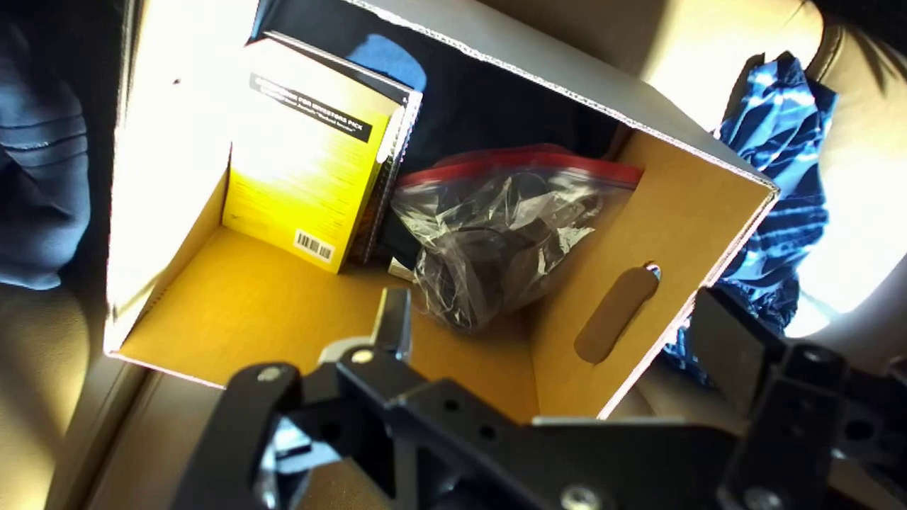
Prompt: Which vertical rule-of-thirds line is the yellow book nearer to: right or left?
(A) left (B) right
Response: (A) left

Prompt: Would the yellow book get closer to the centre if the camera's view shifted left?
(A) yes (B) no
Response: (A) yes

